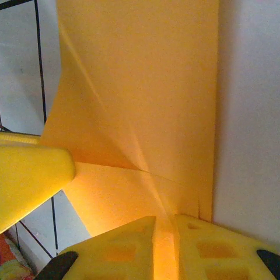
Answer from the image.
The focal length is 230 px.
<question>Sideways and up-down adjustment to point the claw at the paper at pixel (143, 93)?</question>
<answer>left 0.9 centimeters, then up 4.9 centimeters</answer>
<question>Along the approach direction, how far is the paper at pixel (143, 93) past the fingertips?</question>
<answer>roughly 2.3 centimeters</answer>
